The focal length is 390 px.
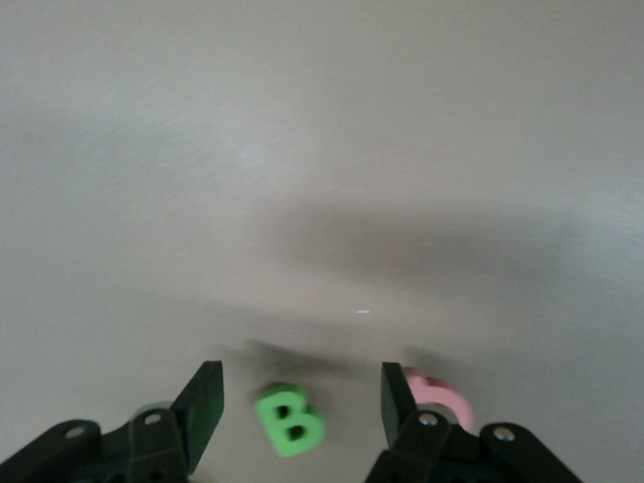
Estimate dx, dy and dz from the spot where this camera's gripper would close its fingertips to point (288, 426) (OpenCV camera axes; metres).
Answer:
(-0.007, 0.023, 0.020)

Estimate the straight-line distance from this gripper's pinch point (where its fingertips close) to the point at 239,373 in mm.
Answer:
41

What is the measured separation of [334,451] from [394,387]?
3.16 inches

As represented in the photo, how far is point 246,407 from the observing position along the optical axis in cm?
19.2

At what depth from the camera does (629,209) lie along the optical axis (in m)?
0.167

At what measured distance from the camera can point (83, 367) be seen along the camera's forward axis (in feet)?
0.644

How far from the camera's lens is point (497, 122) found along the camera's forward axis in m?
0.167

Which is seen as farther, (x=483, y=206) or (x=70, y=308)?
(x=70, y=308)

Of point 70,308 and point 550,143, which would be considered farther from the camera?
point 70,308

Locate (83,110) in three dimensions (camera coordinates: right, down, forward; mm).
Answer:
(-113, -63, 180)

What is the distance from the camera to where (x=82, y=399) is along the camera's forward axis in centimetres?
19.9

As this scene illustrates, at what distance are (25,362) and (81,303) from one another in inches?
1.80

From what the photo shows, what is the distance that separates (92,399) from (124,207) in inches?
3.98

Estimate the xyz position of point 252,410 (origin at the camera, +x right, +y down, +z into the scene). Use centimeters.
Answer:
(-3.6, 8.1, 19.2)

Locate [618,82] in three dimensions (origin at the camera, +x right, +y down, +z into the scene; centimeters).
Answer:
(12.2, -6.8, 16.1)

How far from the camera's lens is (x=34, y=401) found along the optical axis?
0.659 ft

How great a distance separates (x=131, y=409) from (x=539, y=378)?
0.200 m

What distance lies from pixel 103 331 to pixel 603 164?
244 millimetres

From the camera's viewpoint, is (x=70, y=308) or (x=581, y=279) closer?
(x=581, y=279)

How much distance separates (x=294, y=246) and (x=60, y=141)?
12.1cm

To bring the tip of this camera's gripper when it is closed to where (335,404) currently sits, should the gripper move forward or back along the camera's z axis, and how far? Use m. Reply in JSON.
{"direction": "forward", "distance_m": 0.024}

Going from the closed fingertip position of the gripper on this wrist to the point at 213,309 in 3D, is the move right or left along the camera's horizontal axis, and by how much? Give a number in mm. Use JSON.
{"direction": "left", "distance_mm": 43}

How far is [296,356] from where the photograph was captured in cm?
18.7

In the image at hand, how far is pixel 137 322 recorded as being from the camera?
0.627 ft

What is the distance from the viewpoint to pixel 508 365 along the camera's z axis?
0.589ft
